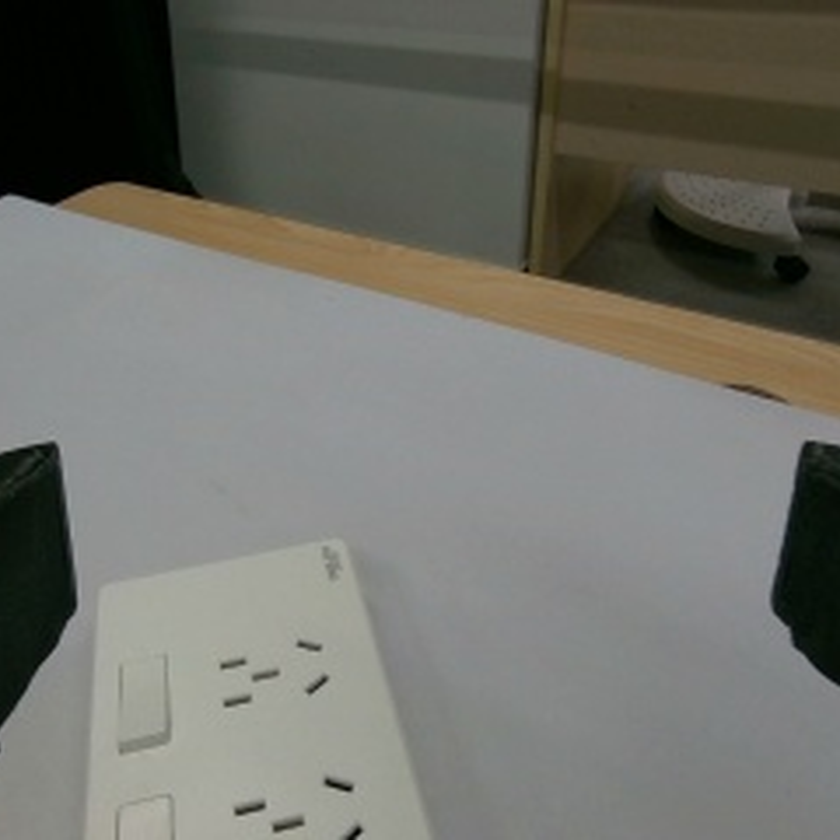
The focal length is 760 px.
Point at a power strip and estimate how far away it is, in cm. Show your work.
Location: (246, 736)
Edges: (96, 691), (386, 691)
Apparent span = 386 − 96 = 290 px
Physical span ≈ 8.5 cm
Depth = focal length × physical span ÷ apparent span = 760 × 8.5 ÷ 290 = 22.3 cm
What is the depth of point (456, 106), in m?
1.394
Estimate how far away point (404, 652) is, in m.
0.253
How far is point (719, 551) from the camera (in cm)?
27.9
